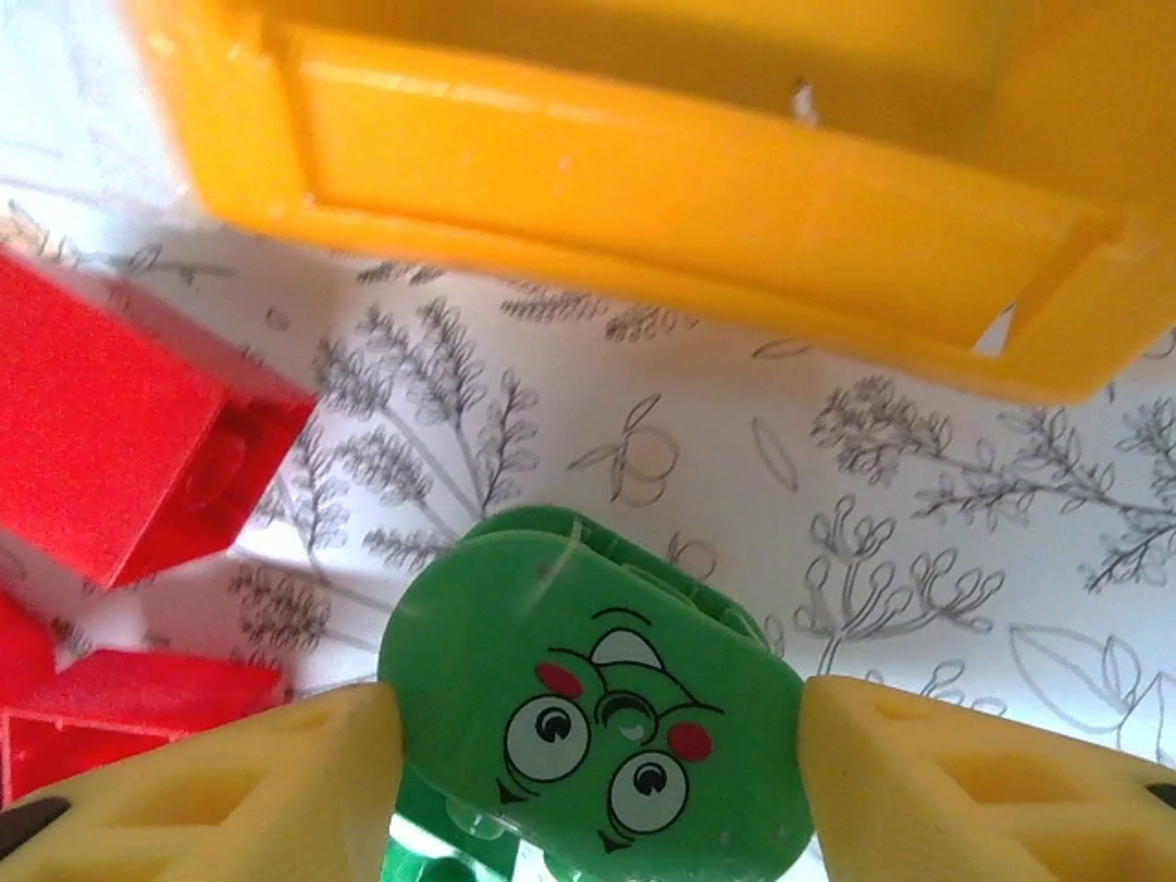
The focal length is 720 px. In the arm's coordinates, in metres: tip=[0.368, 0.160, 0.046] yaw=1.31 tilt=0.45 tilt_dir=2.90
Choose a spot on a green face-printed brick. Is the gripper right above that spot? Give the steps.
Green face-printed brick: pixel (552, 607)
Spot straight below the gripper: (602, 713)
Gap right in the image ≈ -0.007 m
Gap up in the image ≈ 0.014 m
Image right, in the arm's axes = (cos(yaw), sin(yaw)) = (cos(1.31), sin(1.31)) = (0.258, 0.966)
Image up, in the arm's axes = (-sin(yaw), cos(yaw)) = (-0.966, 0.258)
Move = gap right * image right + gap up * image up = -0.007 * (0.258, 0.966) + 0.014 * (-0.966, 0.258) = (-0.015, -0.003) m
Goal = tip + move = (0.368, 0.160) + (-0.015, -0.003) = (0.353, 0.157) m
Length of the move = sqrt((-0.015)^2 + (-0.003)^2) = 0.015 m
Lined up (within 0.02 m)? 0.015 < 0.02, so yes
